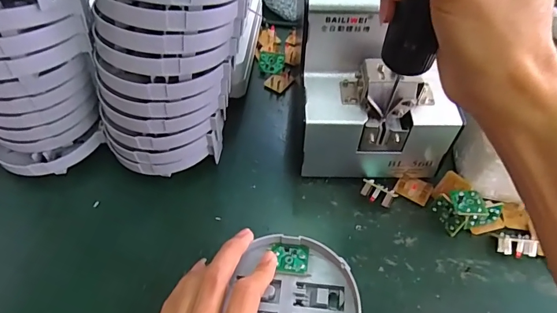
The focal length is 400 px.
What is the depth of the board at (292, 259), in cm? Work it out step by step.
Edge pixels: (270, 250), (309, 250)
Actual size ≈ 3.0 cm
Apparent size = 309 − 270 = 39 px
Distance = focal length × actual size ÷ apparent size = 400 × 3.0 ÷ 39 = 30.8 cm
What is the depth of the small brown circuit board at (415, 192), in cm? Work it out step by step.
Edge pixels: (397, 181), (429, 197)
Actual size ≈ 3.2 cm
Apparent size = √((429 − 397)² + (197 − 181)²) = 36 px
Distance = focal length × actual size ÷ apparent size = 400 × 3.2 ÷ 36 = 35.6 cm
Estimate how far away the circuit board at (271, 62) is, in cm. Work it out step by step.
Edge pixels: (258, 62), (284, 62)
Actual size ≈ 3.0 cm
Apparent size = 284 − 258 = 26 px
Distance = focal length × actual size ÷ apparent size = 400 × 3.0 ÷ 26 = 46.2 cm
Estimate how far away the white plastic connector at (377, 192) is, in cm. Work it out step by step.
Edge pixels: (363, 179), (397, 196)
Actual size ≈ 3.4 cm
Apparent size = √((397 − 363)² + (196 − 179)²) = 38 px
Distance = focal length × actual size ÷ apparent size = 400 × 3.4 ÷ 38 = 35.8 cm
